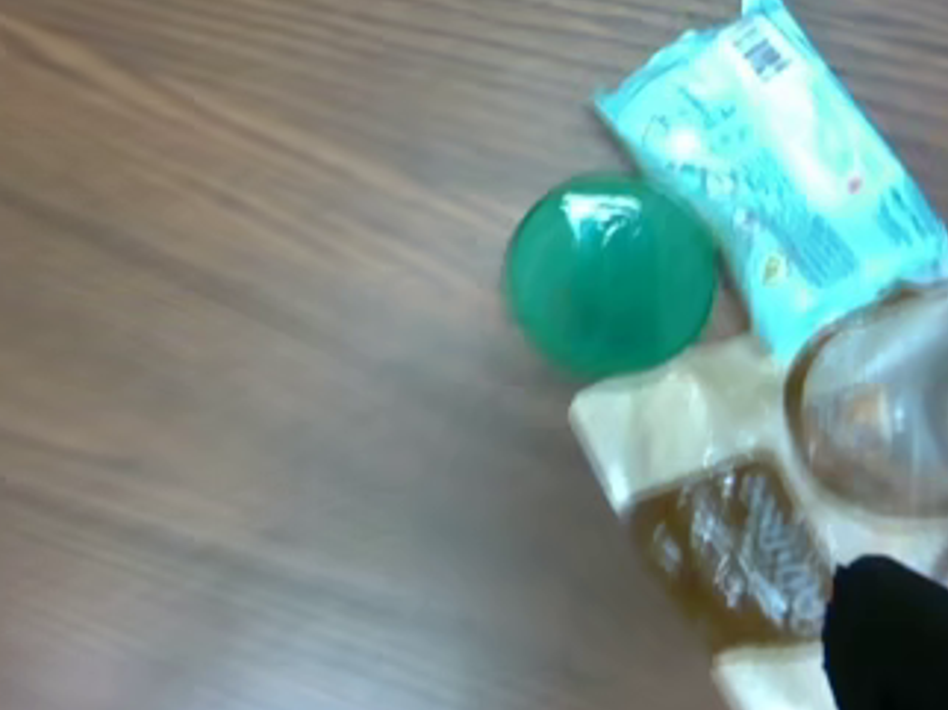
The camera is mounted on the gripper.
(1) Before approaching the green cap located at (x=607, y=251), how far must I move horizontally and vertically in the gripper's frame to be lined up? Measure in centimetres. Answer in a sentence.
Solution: It's 7.0 cm right and 5.0 cm down.
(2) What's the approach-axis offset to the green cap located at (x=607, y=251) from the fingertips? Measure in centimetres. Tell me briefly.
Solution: Approximately 19.3 cm.
